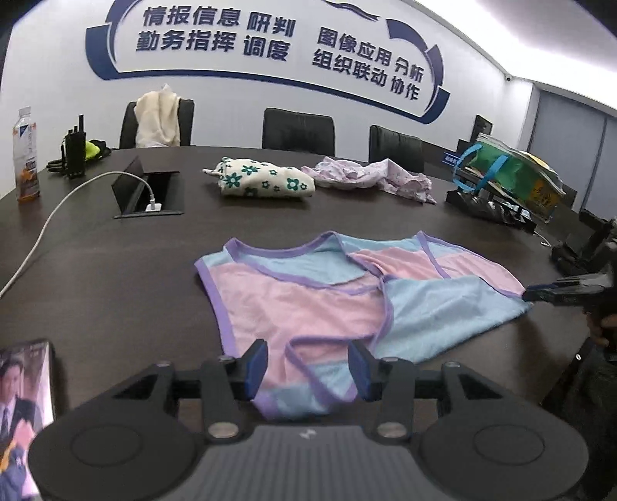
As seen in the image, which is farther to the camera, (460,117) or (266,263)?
(460,117)

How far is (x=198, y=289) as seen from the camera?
0.875ft

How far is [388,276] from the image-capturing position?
32.4 centimetres

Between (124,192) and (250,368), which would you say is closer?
(250,368)

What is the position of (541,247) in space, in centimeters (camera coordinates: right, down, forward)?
(85.6, -11.5, 78.9)

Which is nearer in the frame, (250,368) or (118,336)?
(250,368)

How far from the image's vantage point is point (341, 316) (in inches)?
10.60

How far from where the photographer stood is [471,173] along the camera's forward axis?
0.793m

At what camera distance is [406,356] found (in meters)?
0.235

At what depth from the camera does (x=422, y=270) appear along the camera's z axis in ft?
1.250

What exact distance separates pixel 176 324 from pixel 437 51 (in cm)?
393.6

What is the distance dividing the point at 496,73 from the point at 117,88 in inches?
190.36

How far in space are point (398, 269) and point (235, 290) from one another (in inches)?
8.45

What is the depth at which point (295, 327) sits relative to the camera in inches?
9.50

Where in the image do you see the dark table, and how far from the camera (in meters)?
(116,301), 0.224 meters

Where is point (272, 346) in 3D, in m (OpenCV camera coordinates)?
(-0.027, 0.052, 0.216)

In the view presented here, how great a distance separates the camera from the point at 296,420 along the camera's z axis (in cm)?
16.8

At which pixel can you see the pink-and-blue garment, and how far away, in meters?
(347, 293), 0.302 meters

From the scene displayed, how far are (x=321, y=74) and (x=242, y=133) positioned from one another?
0.980m
